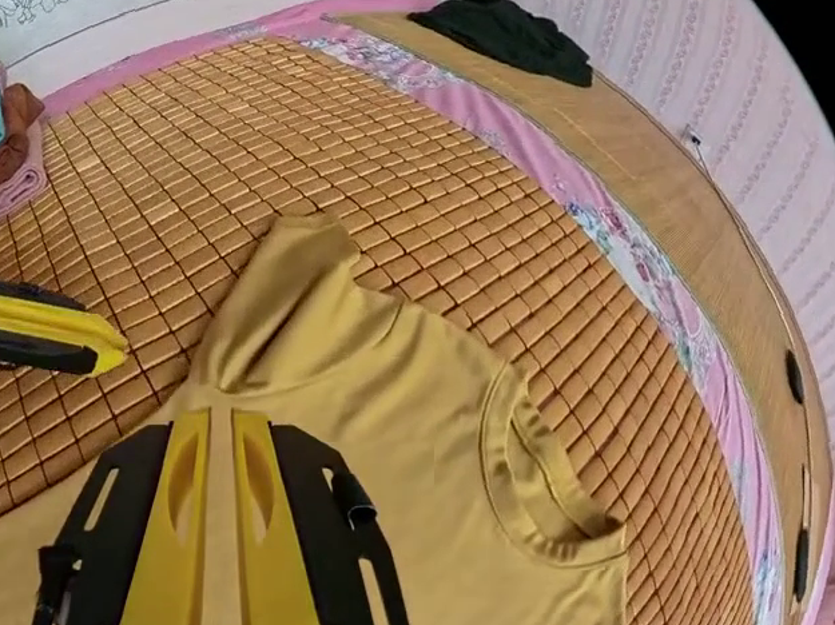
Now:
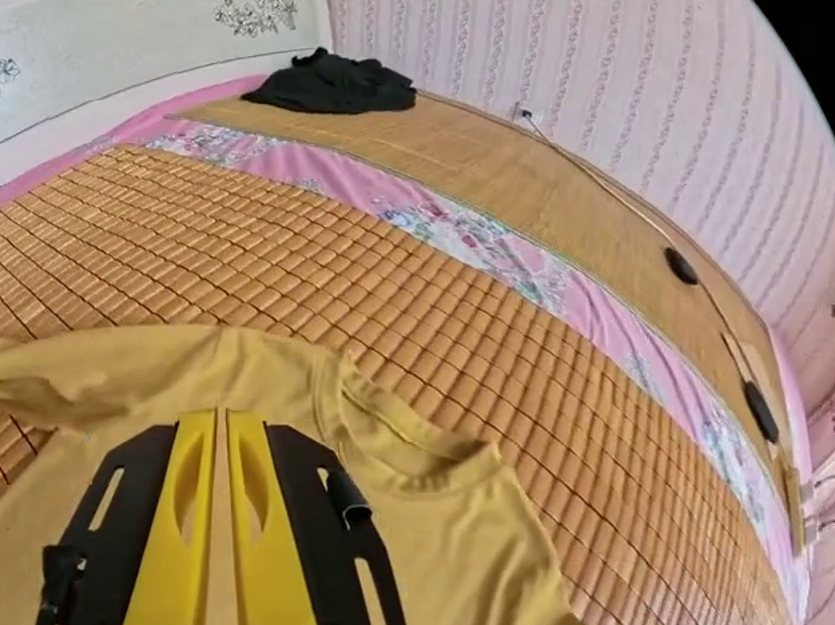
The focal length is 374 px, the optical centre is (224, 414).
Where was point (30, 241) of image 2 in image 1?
[161, 124]
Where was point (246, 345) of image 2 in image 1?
[425, 329]
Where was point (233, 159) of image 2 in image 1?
[405, 83]
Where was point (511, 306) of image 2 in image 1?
[667, 366]
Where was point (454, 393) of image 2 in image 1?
[605, 452]
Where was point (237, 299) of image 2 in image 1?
[415, 262]
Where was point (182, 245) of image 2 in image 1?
[351, 172]
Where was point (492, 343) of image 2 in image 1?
[645, 404]
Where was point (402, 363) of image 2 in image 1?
[569, 400]
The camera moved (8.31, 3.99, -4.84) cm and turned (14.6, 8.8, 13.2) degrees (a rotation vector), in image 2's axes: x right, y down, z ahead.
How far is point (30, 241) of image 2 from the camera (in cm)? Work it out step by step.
Same point in image 1: (161, 124)
Lens distortion: too large to triangulate
Estimated depth ≈ 52.8 cm
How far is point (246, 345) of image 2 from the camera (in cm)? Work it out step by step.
Same point in image 1: (425, 329)
Lens distortion: too large to triangulate
Estimated depth ≈ 35.9 cm
